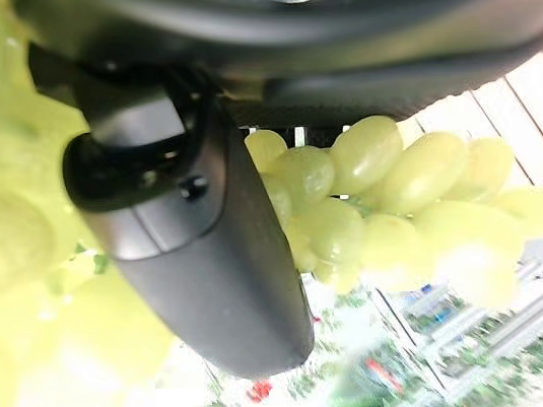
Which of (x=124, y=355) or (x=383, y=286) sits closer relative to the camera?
(x=124, y=355)

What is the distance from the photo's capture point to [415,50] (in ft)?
0.165

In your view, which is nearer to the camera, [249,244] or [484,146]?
[249,244]

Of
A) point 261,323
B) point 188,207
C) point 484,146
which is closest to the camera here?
point 188,207

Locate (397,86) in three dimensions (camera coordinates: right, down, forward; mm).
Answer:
(24, -23, 59)

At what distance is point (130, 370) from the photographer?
0.064m

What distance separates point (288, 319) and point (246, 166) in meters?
0.041

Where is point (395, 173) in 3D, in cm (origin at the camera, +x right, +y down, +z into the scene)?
(3.9, -1.0, 9.5)

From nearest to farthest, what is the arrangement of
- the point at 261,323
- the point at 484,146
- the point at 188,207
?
the point at 188,207 → the point at 261,323 → the point at 484,146

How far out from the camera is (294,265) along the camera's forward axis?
0.277 feet

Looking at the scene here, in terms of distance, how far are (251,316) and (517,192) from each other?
9.3 centimetres

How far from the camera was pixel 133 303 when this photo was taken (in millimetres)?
66

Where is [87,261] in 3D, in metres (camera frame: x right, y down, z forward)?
(-0.040, 0.012, 0.067)

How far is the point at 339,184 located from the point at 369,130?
0.062ft

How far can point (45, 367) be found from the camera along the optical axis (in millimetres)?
61

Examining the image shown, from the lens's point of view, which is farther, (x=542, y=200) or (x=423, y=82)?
(x=542, y=200)

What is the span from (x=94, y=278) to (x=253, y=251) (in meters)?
0.036

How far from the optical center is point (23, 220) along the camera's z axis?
0.059 m

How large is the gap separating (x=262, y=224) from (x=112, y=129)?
0.107ft

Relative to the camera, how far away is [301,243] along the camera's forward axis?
0.093 metres

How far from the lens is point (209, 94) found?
0.183 ft

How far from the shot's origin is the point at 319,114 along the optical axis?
0.080m
